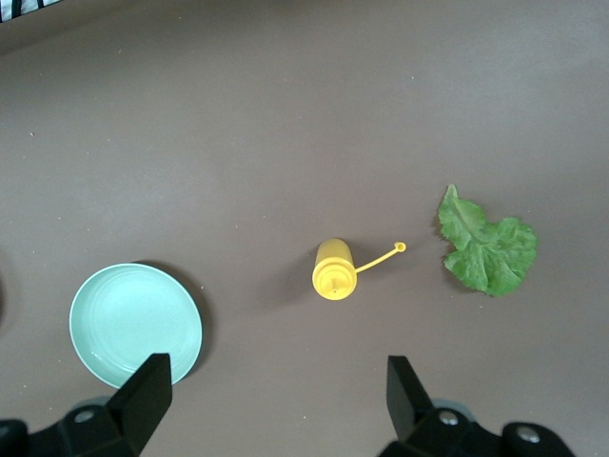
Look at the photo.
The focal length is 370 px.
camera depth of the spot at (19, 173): 53.9 centimetres.
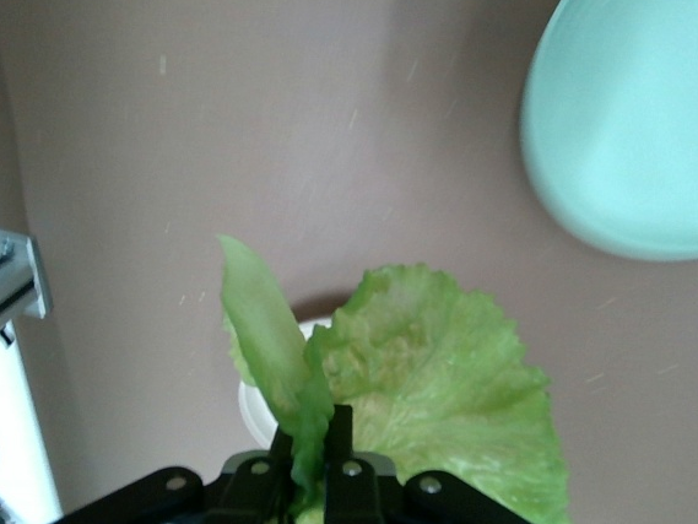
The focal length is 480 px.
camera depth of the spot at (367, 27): 27.5 centimetres.
